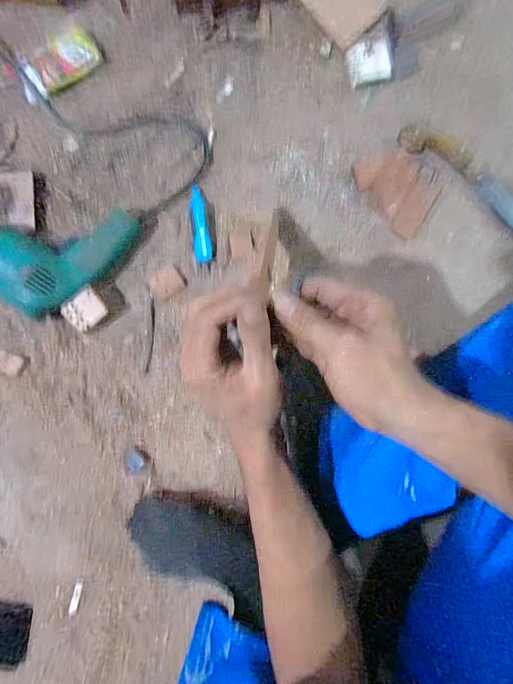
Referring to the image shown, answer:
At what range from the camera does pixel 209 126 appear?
49.9 centimetres

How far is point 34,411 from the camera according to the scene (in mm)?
480

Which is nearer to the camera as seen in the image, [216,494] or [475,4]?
[216,494]

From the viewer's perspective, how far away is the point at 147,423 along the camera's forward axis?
480 mm

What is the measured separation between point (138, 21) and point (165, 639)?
0.846m

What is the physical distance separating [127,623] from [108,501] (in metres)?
0.161

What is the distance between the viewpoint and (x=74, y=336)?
18.93 inches

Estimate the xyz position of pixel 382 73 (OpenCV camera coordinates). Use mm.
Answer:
(175, -374, 501)

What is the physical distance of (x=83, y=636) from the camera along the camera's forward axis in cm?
47.1

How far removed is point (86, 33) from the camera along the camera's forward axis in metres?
0.499

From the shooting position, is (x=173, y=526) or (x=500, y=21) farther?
(x=500, y=21)

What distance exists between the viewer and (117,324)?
0.480 m

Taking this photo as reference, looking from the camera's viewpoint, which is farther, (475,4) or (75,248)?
(475,4)

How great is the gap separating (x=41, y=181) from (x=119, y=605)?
0.575 meters

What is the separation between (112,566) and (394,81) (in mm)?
764

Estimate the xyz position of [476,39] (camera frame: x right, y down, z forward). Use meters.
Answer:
(0.319, -0.439, 0.523)

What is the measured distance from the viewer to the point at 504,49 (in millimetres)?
521

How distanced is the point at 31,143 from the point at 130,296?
10.00 inches

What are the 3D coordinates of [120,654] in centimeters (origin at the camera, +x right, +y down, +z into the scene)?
(-17.9, 40.9, 47.2)

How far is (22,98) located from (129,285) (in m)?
0.306

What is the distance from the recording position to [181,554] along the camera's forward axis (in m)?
0.477
